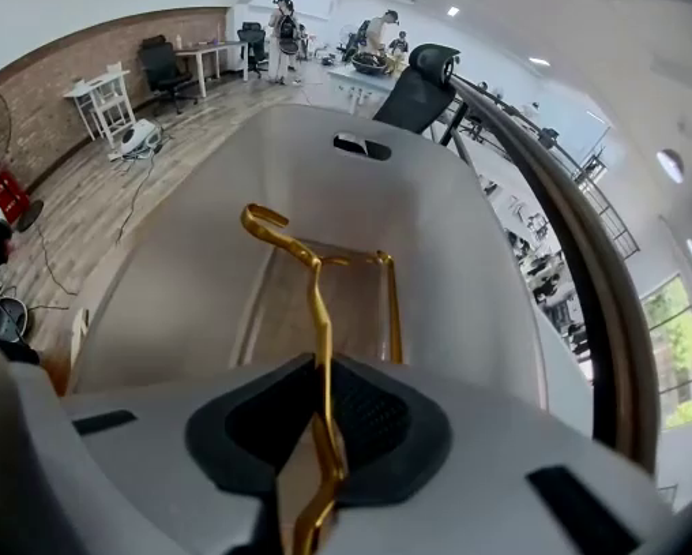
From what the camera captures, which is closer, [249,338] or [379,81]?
[249,338]

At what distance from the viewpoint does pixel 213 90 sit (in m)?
2.06

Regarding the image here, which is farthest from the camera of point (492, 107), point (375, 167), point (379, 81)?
point (379, 81)

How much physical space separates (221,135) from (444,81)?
6.967 feet

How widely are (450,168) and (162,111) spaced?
357.7cm

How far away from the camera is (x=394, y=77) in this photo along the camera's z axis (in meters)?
1.50

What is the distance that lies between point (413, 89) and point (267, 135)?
97.0 centimetres

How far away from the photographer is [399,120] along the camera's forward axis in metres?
0.80

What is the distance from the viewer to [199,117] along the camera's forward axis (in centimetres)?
166.5

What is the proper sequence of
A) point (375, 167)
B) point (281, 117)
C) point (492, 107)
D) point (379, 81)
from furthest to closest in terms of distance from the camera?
point (379, 81), point (492, 107), point (375, 167), point (281, 117)

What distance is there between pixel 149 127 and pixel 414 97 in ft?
7.90

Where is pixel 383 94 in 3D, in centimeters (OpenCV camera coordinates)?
(33.2, -139.3, 122.6)

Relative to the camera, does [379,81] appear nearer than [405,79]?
No

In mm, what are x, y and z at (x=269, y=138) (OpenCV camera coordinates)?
(-87, -161, 194)

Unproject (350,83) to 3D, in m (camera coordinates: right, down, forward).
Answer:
(0.079, -1.476, 1.181)

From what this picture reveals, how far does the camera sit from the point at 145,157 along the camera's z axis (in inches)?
47.52

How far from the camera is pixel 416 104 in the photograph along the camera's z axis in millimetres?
703

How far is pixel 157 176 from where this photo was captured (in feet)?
3.85

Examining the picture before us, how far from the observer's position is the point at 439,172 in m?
0.23

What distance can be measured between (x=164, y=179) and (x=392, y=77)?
2.38 meters

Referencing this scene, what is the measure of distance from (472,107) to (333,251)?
838 mm

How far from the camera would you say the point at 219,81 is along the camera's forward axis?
7.525ft

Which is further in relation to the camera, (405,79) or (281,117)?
(405,79)
